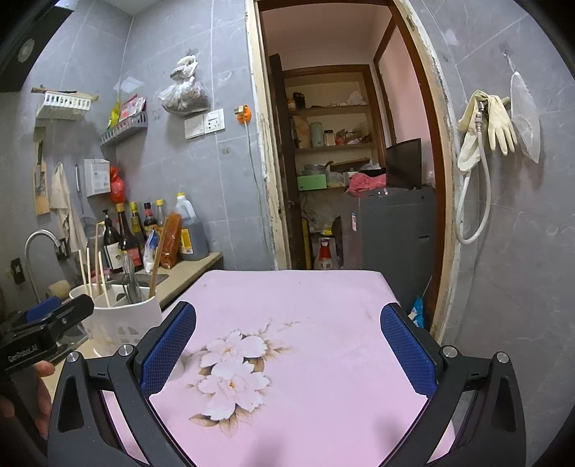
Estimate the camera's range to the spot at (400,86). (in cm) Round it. 114
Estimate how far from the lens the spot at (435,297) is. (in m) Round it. 0.85
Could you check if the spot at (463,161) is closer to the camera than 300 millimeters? Nope
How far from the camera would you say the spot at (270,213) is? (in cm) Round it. 79
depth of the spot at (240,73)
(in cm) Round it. 65
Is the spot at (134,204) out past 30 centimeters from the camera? Yep
